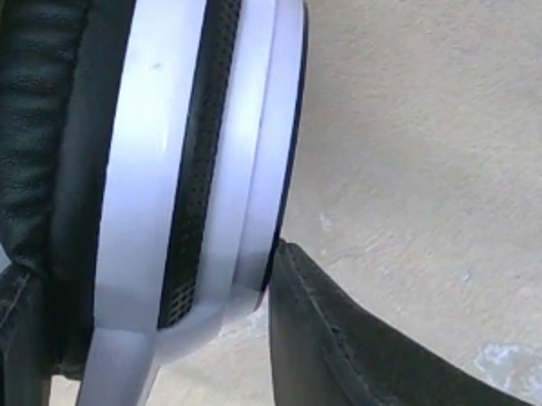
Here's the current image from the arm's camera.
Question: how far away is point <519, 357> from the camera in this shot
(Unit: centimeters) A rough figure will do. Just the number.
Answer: 25

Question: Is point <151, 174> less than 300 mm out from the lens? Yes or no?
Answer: Yes.

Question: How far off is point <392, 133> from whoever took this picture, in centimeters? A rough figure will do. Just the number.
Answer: 23

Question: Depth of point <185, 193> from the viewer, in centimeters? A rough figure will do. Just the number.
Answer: 12

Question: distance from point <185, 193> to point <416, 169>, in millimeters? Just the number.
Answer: 119

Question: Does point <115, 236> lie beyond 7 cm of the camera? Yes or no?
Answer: Yes.

